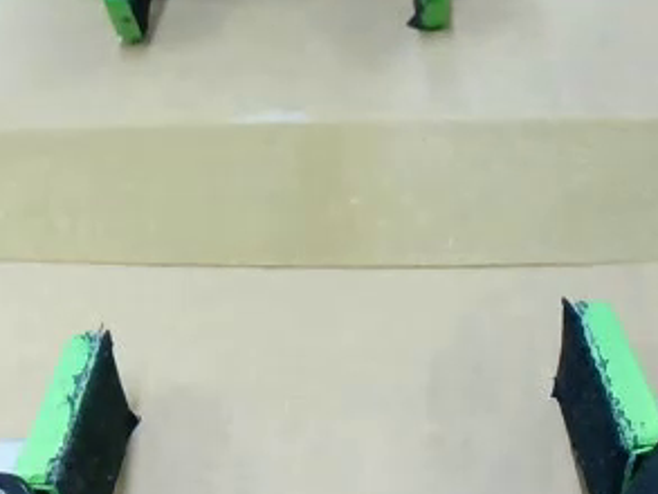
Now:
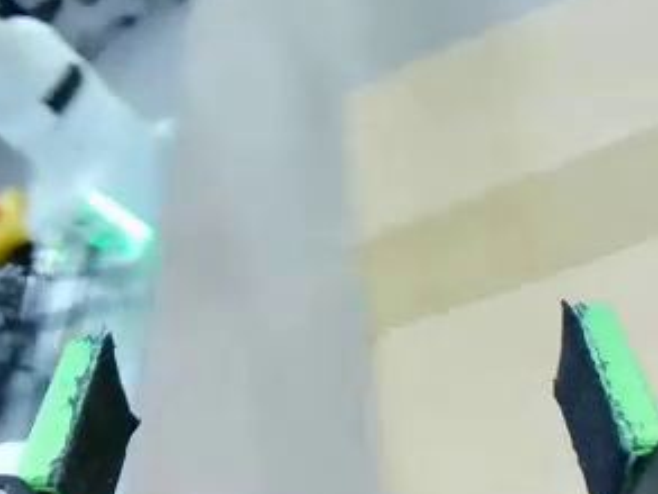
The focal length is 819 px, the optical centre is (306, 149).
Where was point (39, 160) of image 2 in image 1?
out of view
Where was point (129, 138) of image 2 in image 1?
out of view
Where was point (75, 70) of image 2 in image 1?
out of view
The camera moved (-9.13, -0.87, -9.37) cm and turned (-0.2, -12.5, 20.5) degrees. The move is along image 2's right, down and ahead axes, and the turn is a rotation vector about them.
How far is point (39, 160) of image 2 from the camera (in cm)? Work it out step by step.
Match in image 1: out of view, so can't triangulate
Estimated depth ≈ 77.0 cm
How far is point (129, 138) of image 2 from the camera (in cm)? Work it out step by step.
Match in image 1: out of view, so can't triangulate
Estimated depth ≈ 80.6 cm
